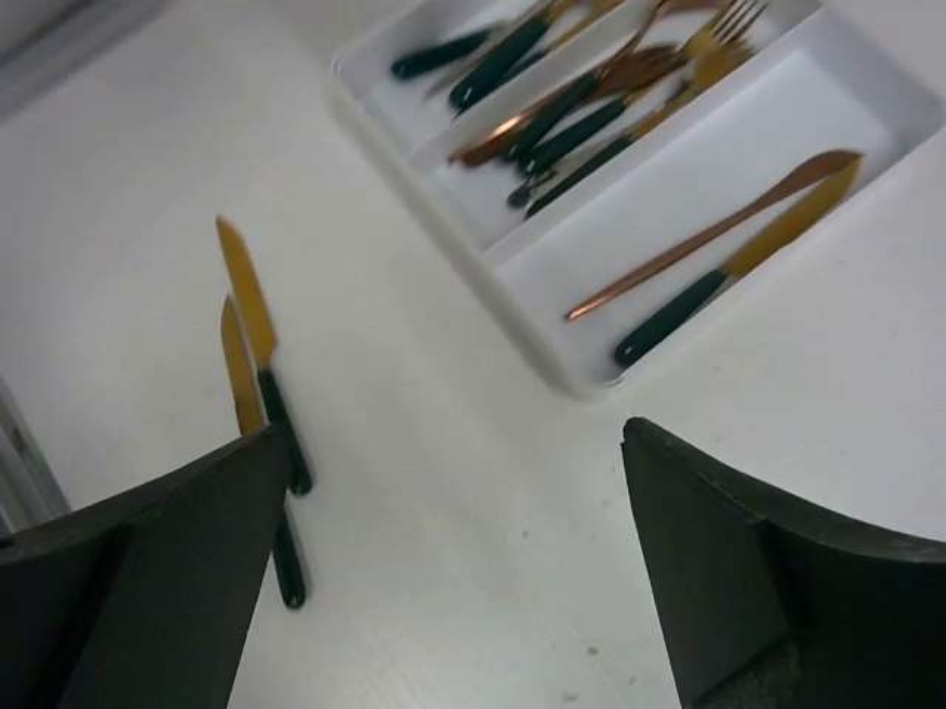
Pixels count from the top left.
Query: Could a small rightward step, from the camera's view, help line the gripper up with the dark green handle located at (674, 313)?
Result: yes
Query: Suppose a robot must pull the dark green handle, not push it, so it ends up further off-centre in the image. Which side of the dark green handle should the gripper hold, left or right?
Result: right
